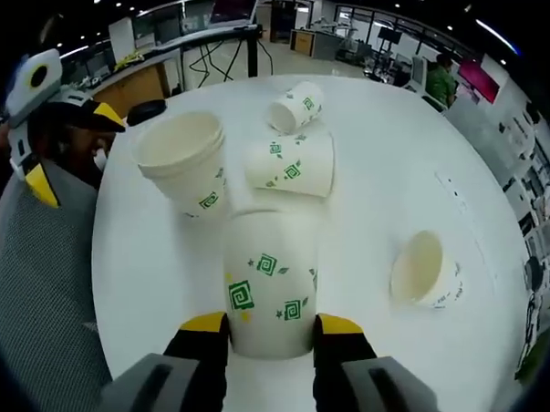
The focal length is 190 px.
Compare the spot at pixel (176, 261) with the spot at pixel (350, 66): which one is closer to the camera? Answer in a sentence.
Between the spot at pixel (176, 261) and the spot at pixel (350, 66), the one more in the foreground is the spot at pixel (176, 261).
Which is closer: the spot at pixel (215, 308), the spot at pixel (257, 92)? Answer in a sentence.
Of the spot at pixel (215, 308) and the spot at pixel (257, 92), nearest the camera position is the spot at pixel (215, 308).
From the camera's point of view, which is nearer: the spot at pixel (142, 335) or the spot at pixel (243, 270)? Answer in a sentence.
Between the spot at pixel (142, 335) and the spot at pixel (243, 270), the one closer to the camera is the spot at pixel (243, 270).
Need depth of the spot at pixel (330, 108) from the camera. Answer in a sentence.
Relative to the camera, the spot at pixel (330, 108) sits at a depth of 349mm.
Not the pixel distance, the real one: how far is the spot at pixel (215, 308) from the spot at pixel (142, 335)? Answer in a sentence.
As the crow flies, the spot at pixel (215, 308) to the spot at pixel (142, 335) is 85mm.
What distance is there between the spot at pixel (176, 261) and the spot at pixel (350, 66)? Answer in a sentence.
The distance of the spot at pixel (176, 261) from the spot at pixel (350, 66) is about 5132mm.
Estimate, in the real 3D scene, the distance from the spot at pixel (330, 108) to the spot at pixel (243, 270). Answer in a sentence.
The distance separating the spot at pixel (330, 108) and the spot at pixel (243, 270) is roughly 374mm.
